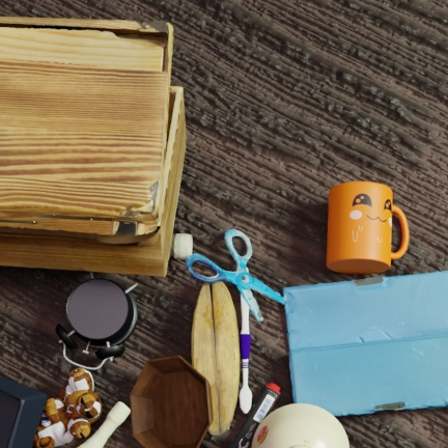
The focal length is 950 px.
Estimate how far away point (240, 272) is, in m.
1.167
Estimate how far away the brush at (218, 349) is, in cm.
117.0
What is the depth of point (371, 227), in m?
1.136
